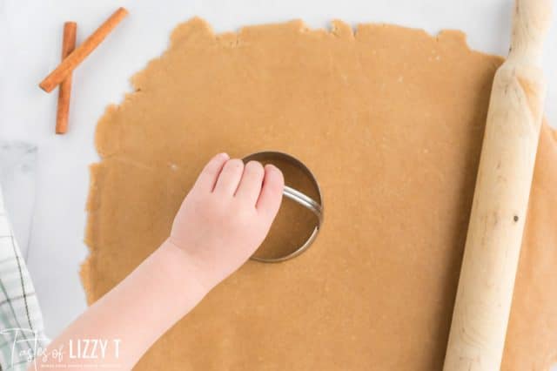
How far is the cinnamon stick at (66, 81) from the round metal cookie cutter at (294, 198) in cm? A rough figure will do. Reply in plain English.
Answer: The cinnamon stick at (66, 81) and the round metal cookie cutter at (294, 198) sit about 19 centimeters from each other.
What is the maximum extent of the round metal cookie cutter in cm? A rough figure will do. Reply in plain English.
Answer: The maximum extent of the round metal cookie cutter is roughly 7 centimeters.
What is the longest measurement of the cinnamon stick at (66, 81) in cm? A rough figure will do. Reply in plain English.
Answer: Lengthwise, the cinnamon stick at (66, 81) comes in at around 8 centimeters.
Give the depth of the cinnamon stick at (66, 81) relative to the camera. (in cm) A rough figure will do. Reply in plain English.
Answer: The cinnamon stick at (66, 81) appears at a camera distance of 58 centimeters.
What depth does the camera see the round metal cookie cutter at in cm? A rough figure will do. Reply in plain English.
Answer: The distance between the camera and the round metal cookie cutter comes out to 53 centimeters.
